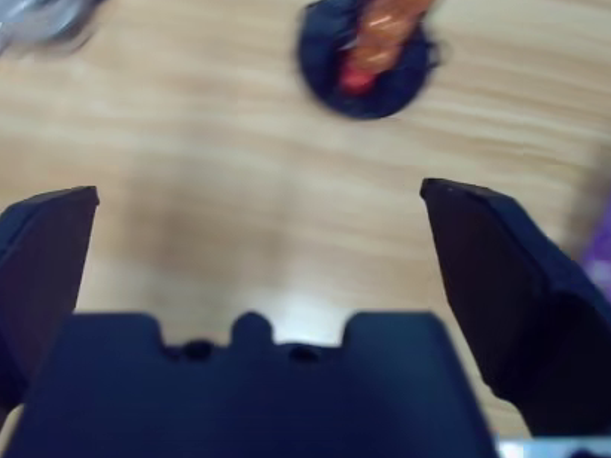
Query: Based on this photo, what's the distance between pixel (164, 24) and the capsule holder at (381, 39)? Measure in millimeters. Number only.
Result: 183
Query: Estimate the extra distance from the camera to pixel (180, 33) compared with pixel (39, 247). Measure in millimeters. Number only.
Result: 258
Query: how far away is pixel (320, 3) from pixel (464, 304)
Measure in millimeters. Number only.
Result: 316
